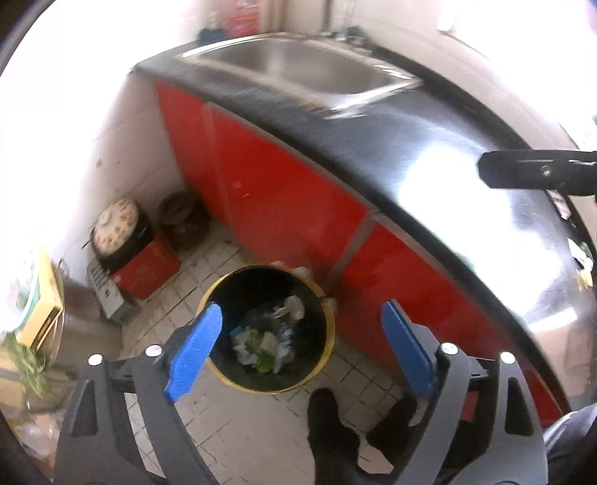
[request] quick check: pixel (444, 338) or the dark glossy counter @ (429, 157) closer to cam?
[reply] The dark glossy counter @ (429, 157)
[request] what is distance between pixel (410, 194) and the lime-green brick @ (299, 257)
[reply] This photo doesn't show any lime-green brick.
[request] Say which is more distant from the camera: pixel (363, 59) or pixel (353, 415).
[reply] Pixel (353, 415)
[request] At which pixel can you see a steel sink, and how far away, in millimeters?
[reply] (299, 63), 523 mm
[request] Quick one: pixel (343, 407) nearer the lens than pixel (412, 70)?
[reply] No
